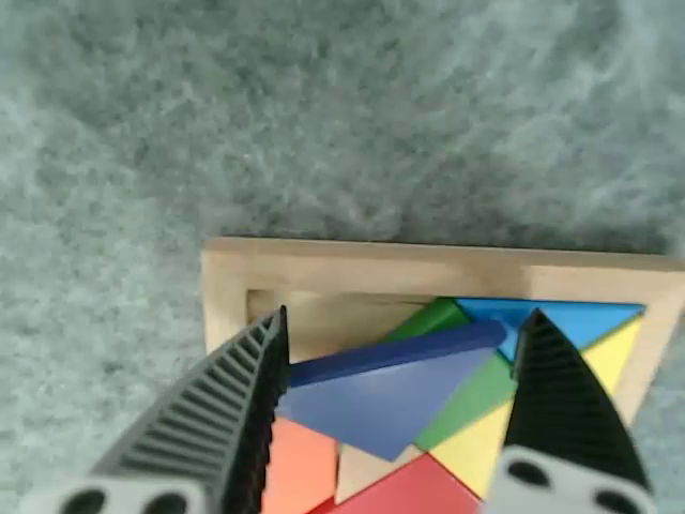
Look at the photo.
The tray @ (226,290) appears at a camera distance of 118 mm.
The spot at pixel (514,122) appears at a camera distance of 104 mm.
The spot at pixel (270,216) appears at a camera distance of 114 mm.
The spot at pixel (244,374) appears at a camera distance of 98 mm.
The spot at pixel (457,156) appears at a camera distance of 108 mm.
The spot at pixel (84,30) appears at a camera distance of 96 mm.
